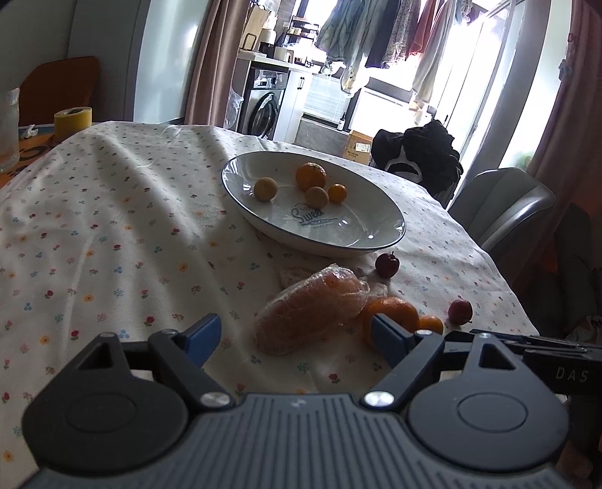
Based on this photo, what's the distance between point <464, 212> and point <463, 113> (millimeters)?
~973 mm
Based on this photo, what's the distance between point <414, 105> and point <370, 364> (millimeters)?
~2138 mm
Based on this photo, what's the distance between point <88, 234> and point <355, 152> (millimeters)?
~2426 mm
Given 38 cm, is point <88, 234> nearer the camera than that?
yes
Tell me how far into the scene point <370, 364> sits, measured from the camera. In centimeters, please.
Roughly 18.0 cm from the viewpoint.
